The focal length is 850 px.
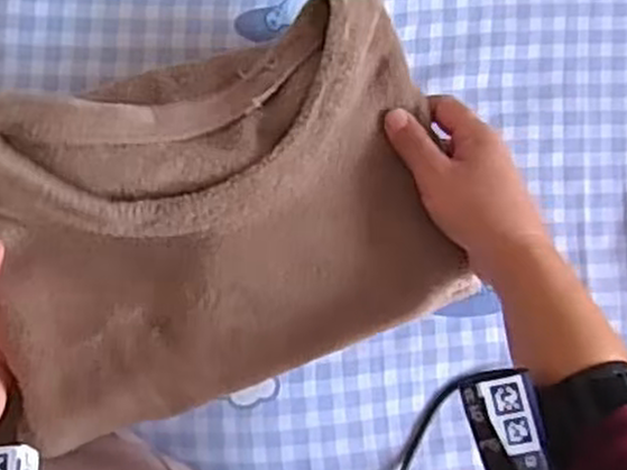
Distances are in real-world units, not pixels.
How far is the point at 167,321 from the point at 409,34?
11.06 inches

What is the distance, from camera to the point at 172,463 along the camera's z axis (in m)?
0.574

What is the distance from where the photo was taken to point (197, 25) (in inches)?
23.40

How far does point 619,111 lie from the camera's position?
2.093ft

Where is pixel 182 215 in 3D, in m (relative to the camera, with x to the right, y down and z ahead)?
(-0.075, -0.011, 0.485)

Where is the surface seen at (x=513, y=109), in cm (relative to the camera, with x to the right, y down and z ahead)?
(14.7, -9.3, 62.9)

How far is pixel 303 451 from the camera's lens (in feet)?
1.907

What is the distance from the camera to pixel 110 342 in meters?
0.495

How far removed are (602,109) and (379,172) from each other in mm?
216

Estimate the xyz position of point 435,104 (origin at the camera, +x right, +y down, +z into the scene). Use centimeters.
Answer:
(7.8, -8.3, 54.2)

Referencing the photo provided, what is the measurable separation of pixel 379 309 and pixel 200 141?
0.148 meters

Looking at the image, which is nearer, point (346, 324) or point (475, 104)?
point (346, 324)

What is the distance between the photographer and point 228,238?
0.488m

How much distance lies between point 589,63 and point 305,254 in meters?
0.289

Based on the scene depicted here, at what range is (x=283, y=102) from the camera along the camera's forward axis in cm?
51.4

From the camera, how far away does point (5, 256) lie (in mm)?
489

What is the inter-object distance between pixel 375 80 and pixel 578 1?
0.679ft

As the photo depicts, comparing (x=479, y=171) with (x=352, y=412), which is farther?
(x=352, y=412)

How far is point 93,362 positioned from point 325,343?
0.138 metres

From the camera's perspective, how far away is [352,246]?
50.6cm
